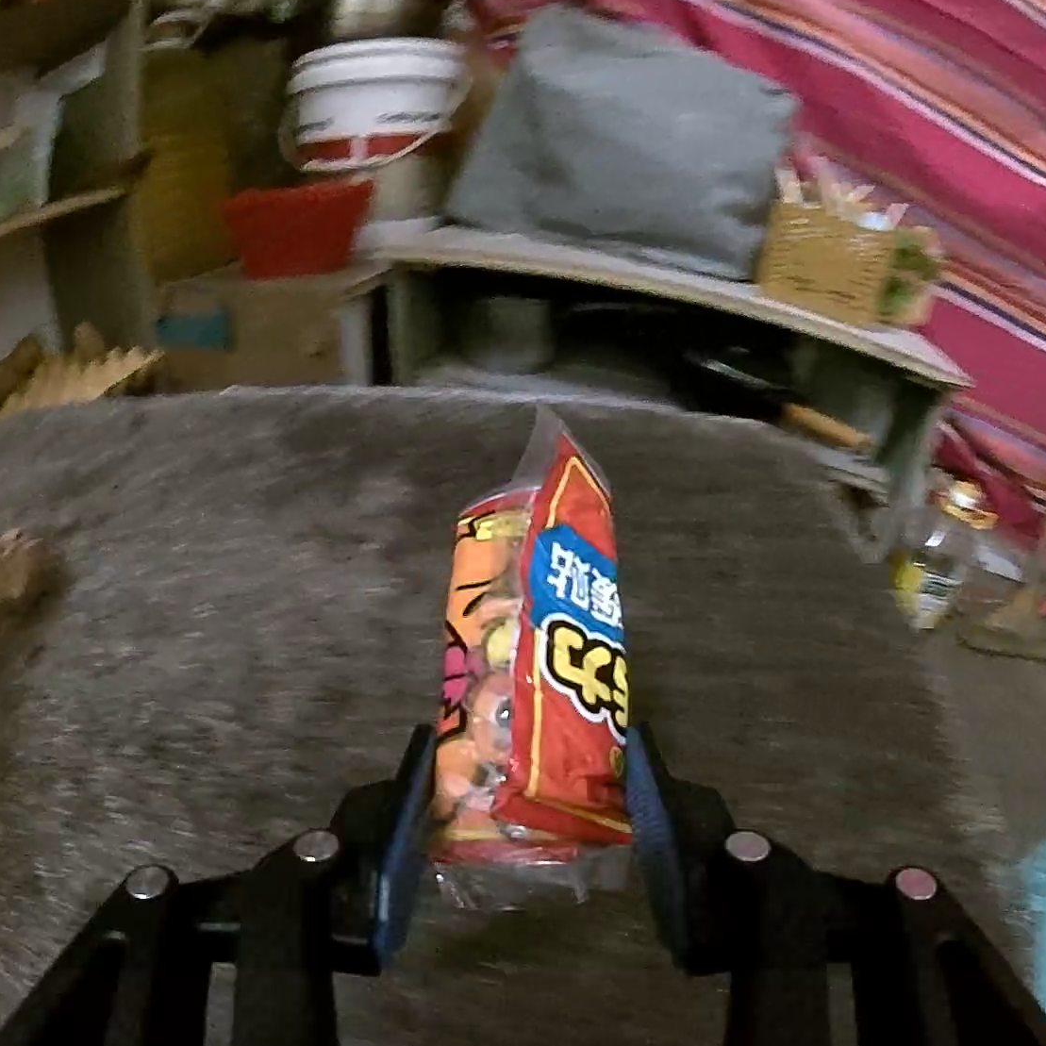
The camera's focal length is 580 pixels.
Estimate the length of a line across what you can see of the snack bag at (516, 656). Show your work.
Actual size ≈ 4.0 cm
Edge pixels: (444, 658), (624, 655)
Apparent size = √((624 − 444)² + (658 − 655)²) = 180 px
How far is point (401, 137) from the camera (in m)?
0.687
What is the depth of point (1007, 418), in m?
0.865
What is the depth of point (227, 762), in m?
0.186
